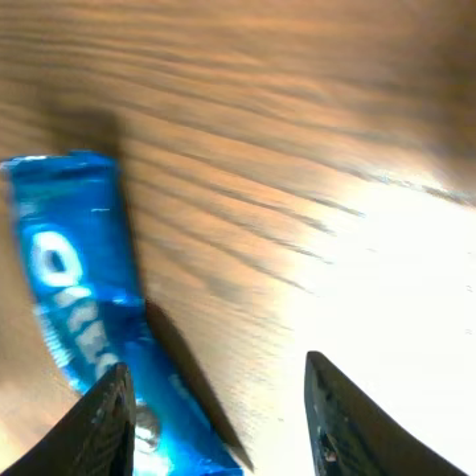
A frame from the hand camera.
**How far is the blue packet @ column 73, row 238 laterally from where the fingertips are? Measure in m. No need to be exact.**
Left by 0.06 meters.

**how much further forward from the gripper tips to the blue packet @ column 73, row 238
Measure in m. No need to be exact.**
0.10 meters.

